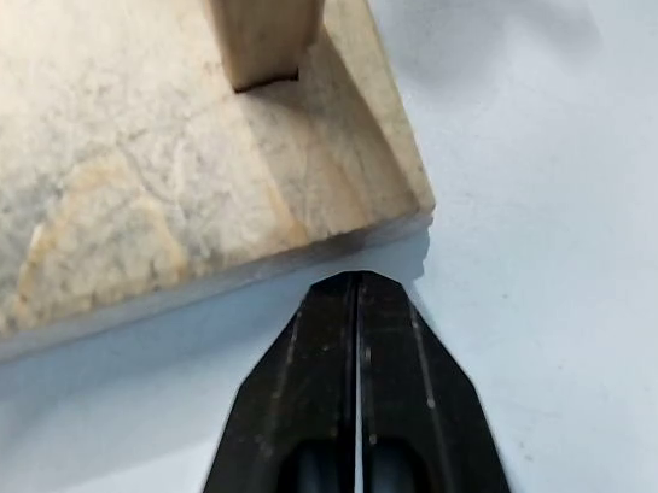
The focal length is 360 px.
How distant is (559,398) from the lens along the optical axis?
0.09m

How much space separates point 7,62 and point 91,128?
0.03 meters

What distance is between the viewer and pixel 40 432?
92 mm

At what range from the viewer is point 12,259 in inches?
3.06

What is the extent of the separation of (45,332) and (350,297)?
2.52 inches

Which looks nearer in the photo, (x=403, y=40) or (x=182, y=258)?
(x=182, y=258)

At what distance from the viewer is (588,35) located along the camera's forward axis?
0.11 meters

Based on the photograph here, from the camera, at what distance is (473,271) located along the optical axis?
0.313 ft

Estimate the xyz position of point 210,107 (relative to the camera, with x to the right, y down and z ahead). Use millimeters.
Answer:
(-26, -31, 84)

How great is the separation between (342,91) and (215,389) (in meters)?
0.08

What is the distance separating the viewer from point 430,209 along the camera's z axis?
0.08 metres

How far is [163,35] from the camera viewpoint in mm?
88

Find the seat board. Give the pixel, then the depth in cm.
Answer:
(115, 159), 8.3 cm

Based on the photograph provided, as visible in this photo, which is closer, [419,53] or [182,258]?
[182,258]

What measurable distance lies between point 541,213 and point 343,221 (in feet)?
0.19

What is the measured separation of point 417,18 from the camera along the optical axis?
0.374 ft

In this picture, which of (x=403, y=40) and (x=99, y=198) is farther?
(x=403, y=40)

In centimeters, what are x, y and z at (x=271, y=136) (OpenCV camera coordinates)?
(-1.2, -2.4, 8.1)
